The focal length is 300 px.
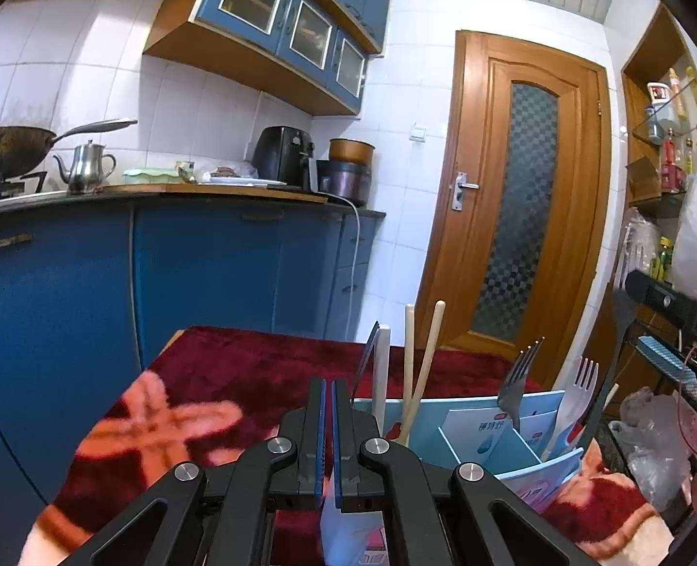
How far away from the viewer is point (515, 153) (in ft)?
3.761

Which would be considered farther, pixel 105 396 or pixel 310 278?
pixel 310 278

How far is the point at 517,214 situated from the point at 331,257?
87.4cm

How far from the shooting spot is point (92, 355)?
0.403 metres

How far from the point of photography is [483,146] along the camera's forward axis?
1182mm

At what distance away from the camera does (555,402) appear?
187mm

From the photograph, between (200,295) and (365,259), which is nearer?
(200,295)

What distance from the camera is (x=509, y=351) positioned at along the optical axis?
1.310 metres

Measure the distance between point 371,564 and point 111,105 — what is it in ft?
3.934

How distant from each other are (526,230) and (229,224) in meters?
1.234

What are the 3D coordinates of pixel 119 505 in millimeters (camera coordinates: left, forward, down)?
(157, 116, 150)

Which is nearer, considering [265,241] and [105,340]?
[105,340]

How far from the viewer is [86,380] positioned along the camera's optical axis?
39.0 cm

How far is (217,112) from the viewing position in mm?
1022

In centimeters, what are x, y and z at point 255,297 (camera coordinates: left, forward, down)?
(26.7, 83.1, 3.8)

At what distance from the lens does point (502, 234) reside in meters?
1.245

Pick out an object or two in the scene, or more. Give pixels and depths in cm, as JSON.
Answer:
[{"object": "red-covered bench", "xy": [241, 364], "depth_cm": 33.3}, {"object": "organizer", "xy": [493, 437], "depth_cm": 17.7}]

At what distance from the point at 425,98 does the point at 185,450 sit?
1668 millimetres
